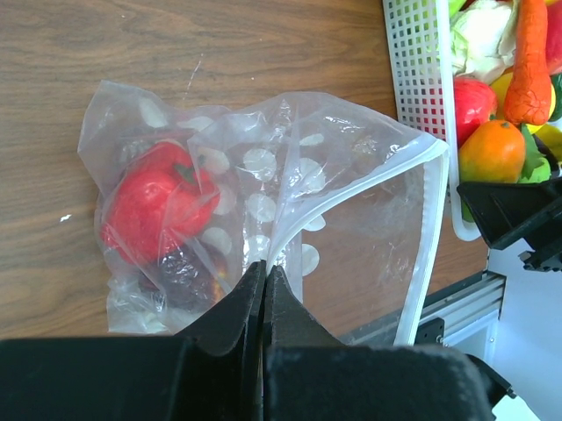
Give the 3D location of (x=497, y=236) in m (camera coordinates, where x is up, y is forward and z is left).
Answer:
(-0.020, 0.300, -0.187)

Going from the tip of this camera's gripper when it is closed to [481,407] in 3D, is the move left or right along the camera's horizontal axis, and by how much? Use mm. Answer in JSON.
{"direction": "right", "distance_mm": 26}

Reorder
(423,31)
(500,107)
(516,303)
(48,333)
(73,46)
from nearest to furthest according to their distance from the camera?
(73,46), (48,333), (423,31), (500,107), (516,303)

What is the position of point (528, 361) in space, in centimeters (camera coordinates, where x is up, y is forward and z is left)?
(-29.4, 66.9, -47.7)

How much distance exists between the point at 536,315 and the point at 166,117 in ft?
2.387

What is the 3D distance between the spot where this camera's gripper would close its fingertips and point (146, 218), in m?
0.148

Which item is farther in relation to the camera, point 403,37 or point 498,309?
point 498,309

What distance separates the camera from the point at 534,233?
0.955 ft

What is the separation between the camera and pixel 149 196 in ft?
0.839

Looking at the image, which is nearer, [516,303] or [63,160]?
[63,160]

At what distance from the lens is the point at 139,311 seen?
0.289 metres

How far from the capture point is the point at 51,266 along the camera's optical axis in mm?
278

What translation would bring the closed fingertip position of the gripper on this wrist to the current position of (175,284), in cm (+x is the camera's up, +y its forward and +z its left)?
(-3.3, 12.4, 8.1)

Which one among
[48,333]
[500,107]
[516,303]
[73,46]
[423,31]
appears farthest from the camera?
[516,303]

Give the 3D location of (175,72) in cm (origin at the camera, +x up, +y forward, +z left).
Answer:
(12.2, 29.4, 9.6)

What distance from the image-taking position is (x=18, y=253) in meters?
0.264

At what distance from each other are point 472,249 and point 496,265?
13.0 centimetres

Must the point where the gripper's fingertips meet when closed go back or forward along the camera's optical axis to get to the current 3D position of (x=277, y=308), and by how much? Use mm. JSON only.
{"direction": "back", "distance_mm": 55}

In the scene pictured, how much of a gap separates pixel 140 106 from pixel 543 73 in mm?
388

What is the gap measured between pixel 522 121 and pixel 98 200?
411 mm

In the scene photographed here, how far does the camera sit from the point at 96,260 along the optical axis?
0.294 metres

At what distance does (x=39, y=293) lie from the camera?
0.277 m

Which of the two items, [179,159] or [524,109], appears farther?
[524,109]

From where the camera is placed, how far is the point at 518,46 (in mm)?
340

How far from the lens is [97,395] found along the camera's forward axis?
3.0cm

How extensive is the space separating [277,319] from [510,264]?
73.4 centimetres
